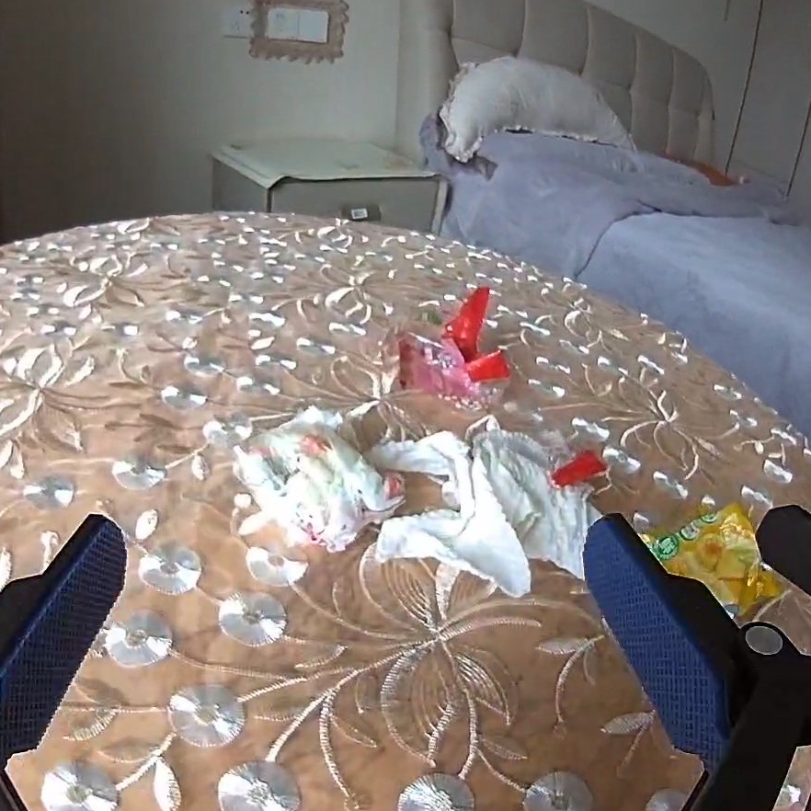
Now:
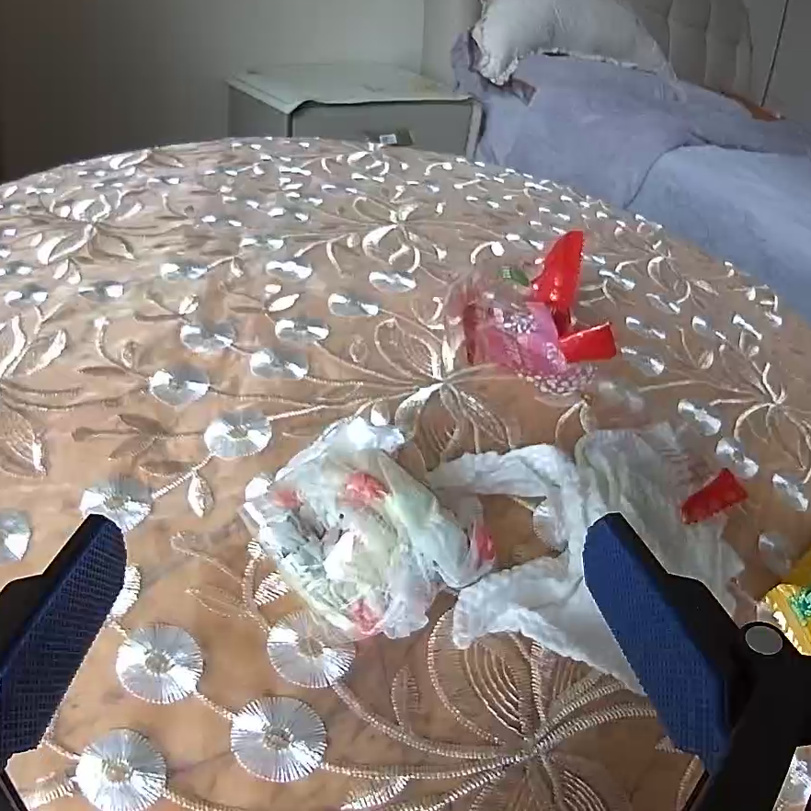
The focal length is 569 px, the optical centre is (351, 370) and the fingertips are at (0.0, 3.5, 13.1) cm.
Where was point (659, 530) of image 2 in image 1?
[532, 491]
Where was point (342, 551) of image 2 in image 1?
[298, 482]
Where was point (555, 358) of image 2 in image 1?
[469, 384]
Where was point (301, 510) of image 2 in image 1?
[272, 457]
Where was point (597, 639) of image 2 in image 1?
[486, 562]
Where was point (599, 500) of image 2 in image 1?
[481, 465]
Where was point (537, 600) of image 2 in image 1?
[437, 533]
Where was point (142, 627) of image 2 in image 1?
[159, 546]
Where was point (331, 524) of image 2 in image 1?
[292, 466]
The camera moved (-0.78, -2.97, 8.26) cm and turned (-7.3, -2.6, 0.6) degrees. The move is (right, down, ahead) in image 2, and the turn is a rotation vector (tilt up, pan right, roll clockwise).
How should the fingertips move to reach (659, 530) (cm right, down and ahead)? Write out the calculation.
In image 1: (532, 491)
Lens distortion: too large to triangulate
Depth ≈ 15.9 cm
Right of the camera ≈ 10.0 cm
Down from the camera ≈ 5.2 cm
Offset = (right, down, depth) - fingertips = (10.0, 5.2, 15.9) - (0.0, 3.5, 13.1) = (10.0, 1.7, 2.8) cm
Would the fingertips close on that exact spot? no
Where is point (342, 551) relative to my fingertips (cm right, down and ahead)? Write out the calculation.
In image 1: (298, 482)
Lens distortion: small
Without the rotation = (298, 482) rotated by (7.3, 2.6, -0.6) degrees = (325, 408)
Shift in y = 408 - 551 = -143 px
Pixels from centre = 408 - 370 = 38 px
Depth = (focal length · move down - pixels from centre · move ahead) / shift = (569 · (-2.97) - 38 · 8.26) / (-143) = (-1689.93 - 313.88) / (-143) = -2003.81 / (-143) = 14.0 cm
Right of the camera = (x - centre x) · depth / focal length = (342 - 351) · 14.0 / 569 = -0.2 cm
Down from the camera = (y - centre y) · depth / focal length = (551 - 370) · 14.0 / 569 = 4.5 cm
Offset = (right, down, depth) - fingertips = (-0.2, 4.5, 14.0) - (0.0, 3.5, 13.1) = (-0.2, 1.0, 0.9) cm
Would the fingertips close on that exact spot? maybe
